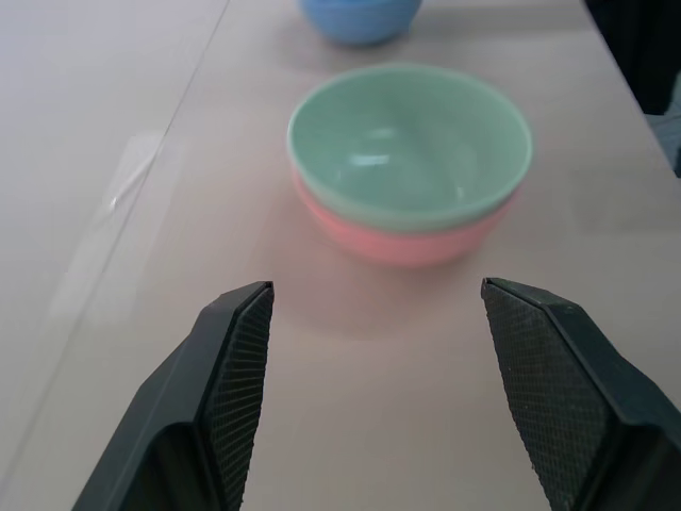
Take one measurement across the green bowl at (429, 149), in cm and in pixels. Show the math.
Actual span ≈ 13.5 cm
Endpoints: (291, 149), (532, 149)
Apparent span = 532 - 291 = 241 px
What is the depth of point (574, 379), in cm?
6.5
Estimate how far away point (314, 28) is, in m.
0.423
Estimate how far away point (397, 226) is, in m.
0.204
